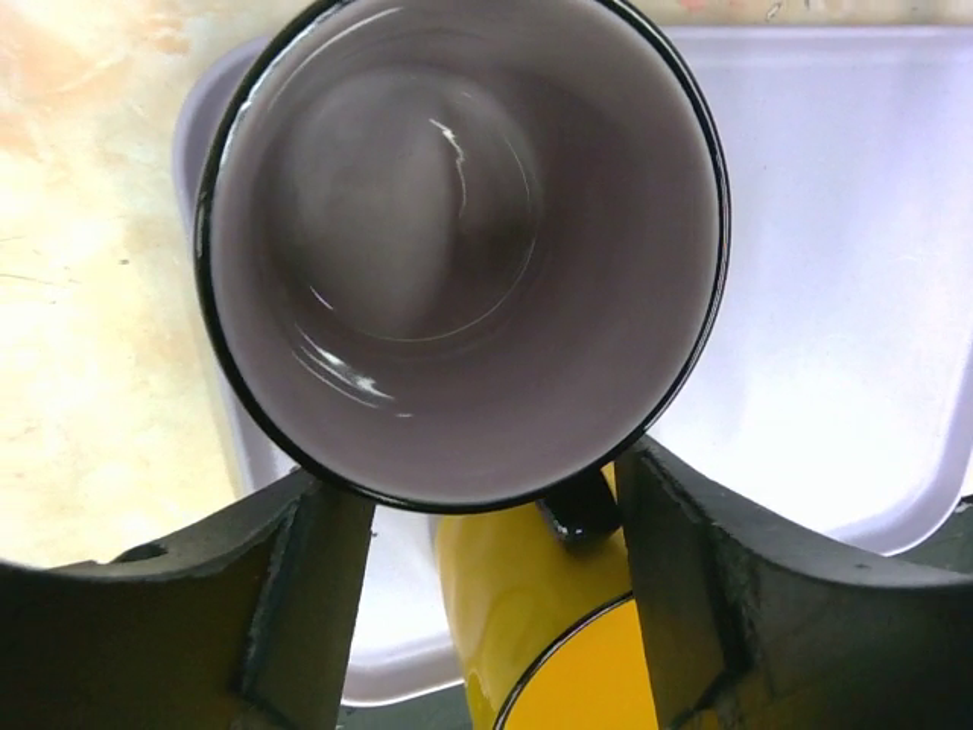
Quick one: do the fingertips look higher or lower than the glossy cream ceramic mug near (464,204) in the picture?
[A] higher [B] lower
[B] lower

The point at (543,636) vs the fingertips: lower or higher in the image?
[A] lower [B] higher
[A] lower

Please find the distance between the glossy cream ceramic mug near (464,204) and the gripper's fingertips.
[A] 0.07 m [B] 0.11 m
[A] 0.07 m

